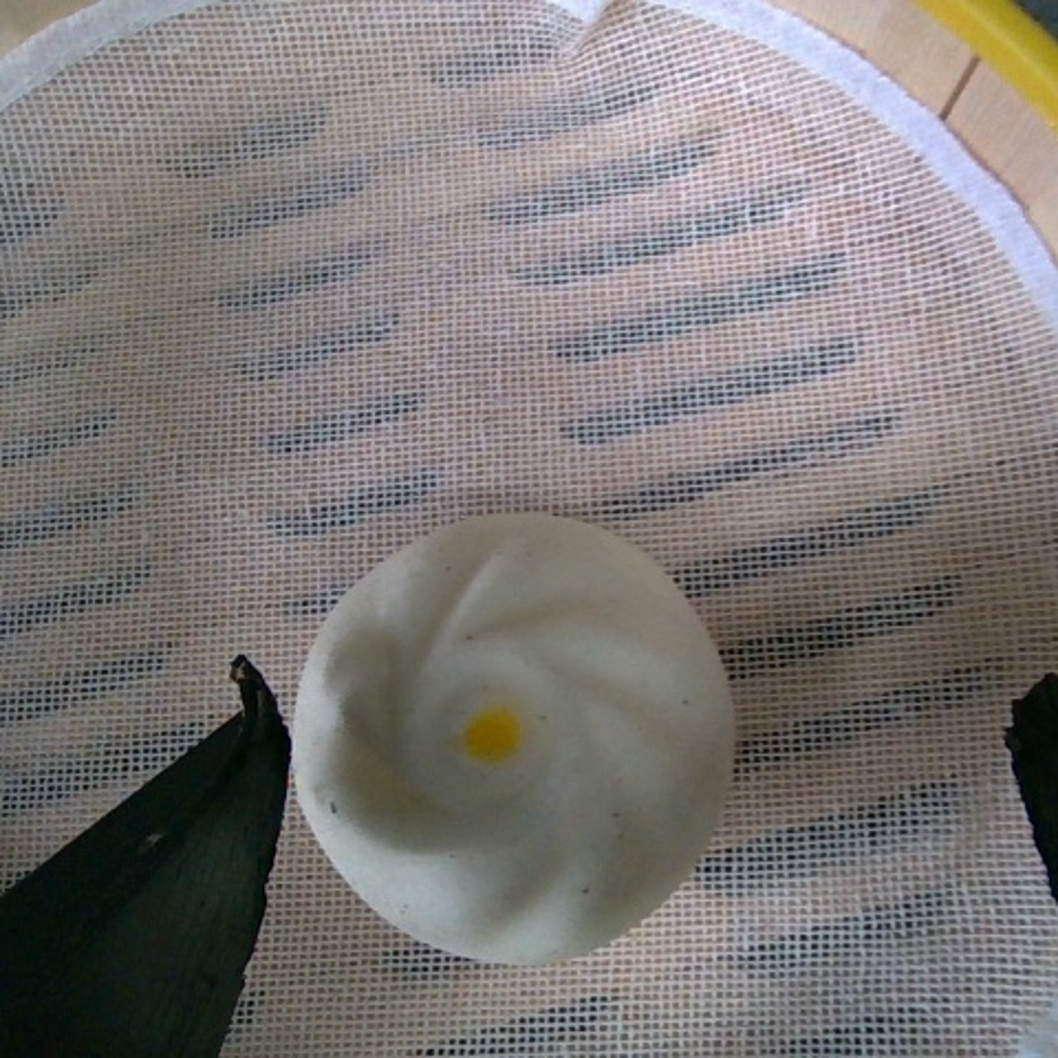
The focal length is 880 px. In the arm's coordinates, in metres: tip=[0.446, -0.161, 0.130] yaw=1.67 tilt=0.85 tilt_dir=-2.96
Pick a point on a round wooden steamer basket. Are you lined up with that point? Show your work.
Round wooden steamer basket: pixel (973, 60)
Spot straight below the gripper: (640, 728)
Offset right in the picture ≈ 0.045 m
Offset up in the picture ≈ 0.084 m
Picture right, in the arm's axes = (cos(yaw), sin(yaw)) = (cos(1.67), sin(1.67)) = (-0.099, 0.995)
Picture up, in the arm's axes = (-sin(yaw), cos(yaw)) = (-0.995, -0.099)
Move = offset right × picture right + offset up × picture up = 0.045 × (-0.099, 0.995) + 0.084 × (-0.995, -0.099) = (-0.088, 0.036) m
Target = tip + move = (0.446, -0.161) + (-0.088, 0.036) = (0.358, -0.125) m
Length of the move = √((-0.088)² + 0.036²) = 0.095 m
Lined up (within 0.02 m)? 0.095 ≥ 0.02, so no
